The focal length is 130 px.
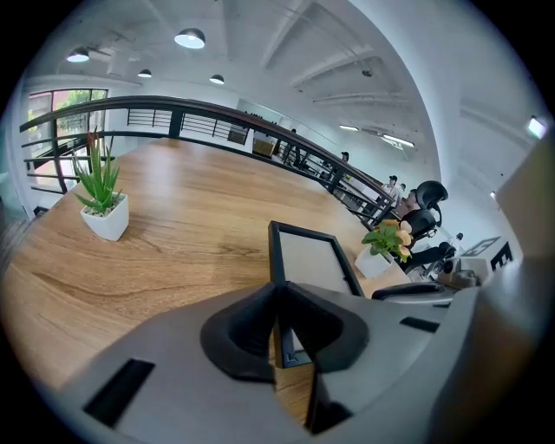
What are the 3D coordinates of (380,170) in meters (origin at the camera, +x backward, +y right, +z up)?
(-3.870, 3.733, 1.826)

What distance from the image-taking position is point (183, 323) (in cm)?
4.6

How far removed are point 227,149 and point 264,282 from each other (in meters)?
0.797

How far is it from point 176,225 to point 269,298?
176 millimetres

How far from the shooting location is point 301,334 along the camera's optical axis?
8.1 centimetres

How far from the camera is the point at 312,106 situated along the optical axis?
4294 millimetres

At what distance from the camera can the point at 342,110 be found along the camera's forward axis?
3.805 metres

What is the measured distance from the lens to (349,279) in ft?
0.457

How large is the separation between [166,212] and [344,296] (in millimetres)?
261

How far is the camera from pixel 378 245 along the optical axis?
22.5 centimetres

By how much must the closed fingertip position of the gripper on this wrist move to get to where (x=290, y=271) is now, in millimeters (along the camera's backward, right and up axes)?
(-20, 5, 0)

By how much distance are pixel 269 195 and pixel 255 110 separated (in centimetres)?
642.8

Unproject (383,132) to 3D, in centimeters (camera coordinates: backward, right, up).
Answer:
(-325.7, 366.9, 305.9)

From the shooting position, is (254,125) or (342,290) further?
(254,125)

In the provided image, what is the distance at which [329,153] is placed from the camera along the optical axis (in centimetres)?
88.8

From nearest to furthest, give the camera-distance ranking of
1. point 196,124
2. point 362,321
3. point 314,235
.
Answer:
point 362,321 → point 314,235 → point 196,124

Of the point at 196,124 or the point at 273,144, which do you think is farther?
the point at 273,144

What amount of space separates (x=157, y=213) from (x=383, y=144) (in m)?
5.989

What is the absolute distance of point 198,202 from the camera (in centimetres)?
23.2

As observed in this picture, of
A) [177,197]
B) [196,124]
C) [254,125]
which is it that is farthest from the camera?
[196,124]

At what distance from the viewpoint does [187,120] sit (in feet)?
11.838

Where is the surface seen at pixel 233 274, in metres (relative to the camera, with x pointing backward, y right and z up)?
(-0.158, -0.057, -0.070)

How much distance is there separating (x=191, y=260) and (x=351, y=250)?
0.369 m

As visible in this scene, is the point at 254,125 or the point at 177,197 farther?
the point at 254,125

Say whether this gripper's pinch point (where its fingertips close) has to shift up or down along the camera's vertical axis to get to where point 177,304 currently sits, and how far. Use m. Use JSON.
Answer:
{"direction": "down", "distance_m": 0.034}

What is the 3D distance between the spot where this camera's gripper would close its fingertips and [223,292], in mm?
81

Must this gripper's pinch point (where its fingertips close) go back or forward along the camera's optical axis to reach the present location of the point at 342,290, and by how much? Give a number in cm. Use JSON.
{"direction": "forward", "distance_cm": 2.0}
